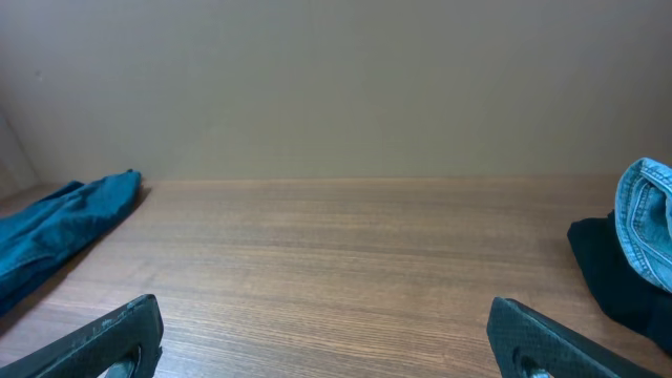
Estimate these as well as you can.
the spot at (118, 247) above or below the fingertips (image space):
Above
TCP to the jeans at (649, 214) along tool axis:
7 in
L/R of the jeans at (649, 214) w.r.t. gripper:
Right
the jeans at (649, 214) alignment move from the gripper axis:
Right: 11 in / down: 3 in
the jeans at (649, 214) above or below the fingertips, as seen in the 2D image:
Above
